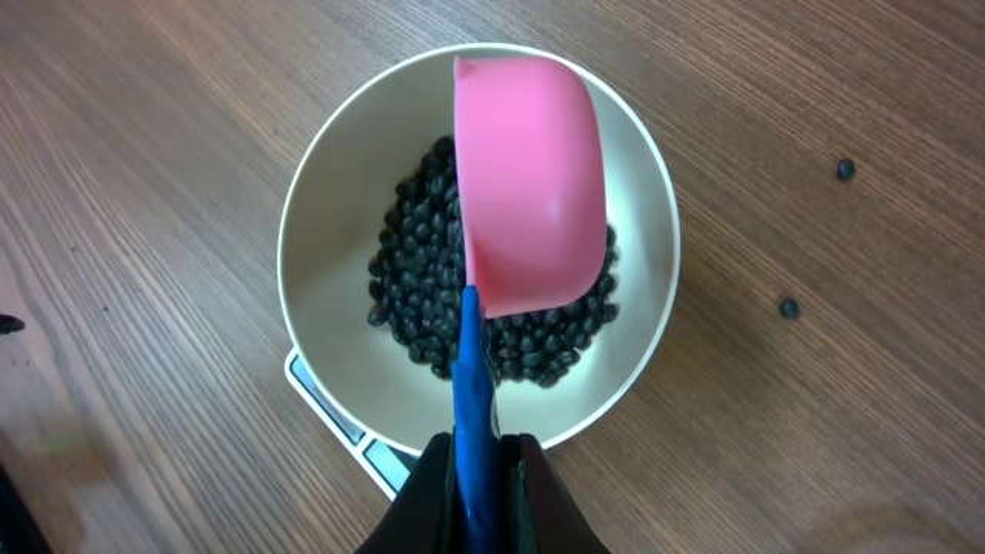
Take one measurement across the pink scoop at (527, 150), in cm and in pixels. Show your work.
Physical size ≈ 7.0 cm
Endpoints: (519, 58), (542, 307)
Apparent size = √((542 − 519)² + (307 − 58)²) = 250 px
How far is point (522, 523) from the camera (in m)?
0.068
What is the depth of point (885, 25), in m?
0.251
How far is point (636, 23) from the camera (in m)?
0.288
